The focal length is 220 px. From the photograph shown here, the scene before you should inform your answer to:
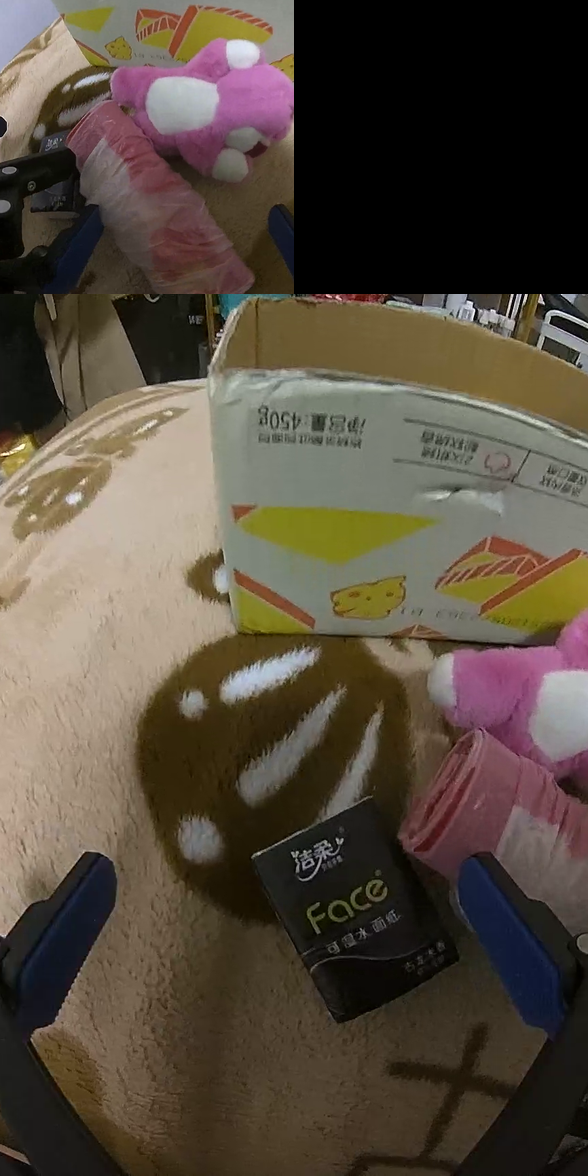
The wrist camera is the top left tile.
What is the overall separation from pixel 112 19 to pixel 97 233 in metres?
0.139

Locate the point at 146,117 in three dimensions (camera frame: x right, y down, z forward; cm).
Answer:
(0.0, -1.8, 12.7)

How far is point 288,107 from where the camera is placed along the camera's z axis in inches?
3.38

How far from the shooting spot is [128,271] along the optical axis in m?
0.121

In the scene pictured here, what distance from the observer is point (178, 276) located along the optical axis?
0.088 metres

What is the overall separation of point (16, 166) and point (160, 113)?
0.081m

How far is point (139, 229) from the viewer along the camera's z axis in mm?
97

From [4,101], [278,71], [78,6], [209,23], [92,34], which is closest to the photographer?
[278,71]

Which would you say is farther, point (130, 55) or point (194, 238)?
point (130, 55)

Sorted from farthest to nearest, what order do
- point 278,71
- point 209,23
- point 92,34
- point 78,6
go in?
point 92,34 → point 78,6 → point 209,23 → point 278,71

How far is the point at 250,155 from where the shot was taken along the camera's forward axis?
10.3 cm

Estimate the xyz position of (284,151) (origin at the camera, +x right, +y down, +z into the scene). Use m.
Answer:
(0.090, 0.003, 0.123)

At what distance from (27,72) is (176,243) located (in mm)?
297

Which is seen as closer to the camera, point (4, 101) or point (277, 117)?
point (277, 117)

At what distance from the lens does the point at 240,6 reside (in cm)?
8.8

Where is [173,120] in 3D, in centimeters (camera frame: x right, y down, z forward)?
(1.4, -1.4, 11.6)

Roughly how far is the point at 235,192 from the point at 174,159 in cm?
4.6

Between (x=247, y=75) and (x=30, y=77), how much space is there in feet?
0.897

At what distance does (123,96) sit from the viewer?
134mm

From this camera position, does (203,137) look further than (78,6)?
No

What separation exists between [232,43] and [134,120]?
0.234 feet

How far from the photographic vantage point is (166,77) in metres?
0.120

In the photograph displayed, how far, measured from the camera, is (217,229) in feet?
0.338
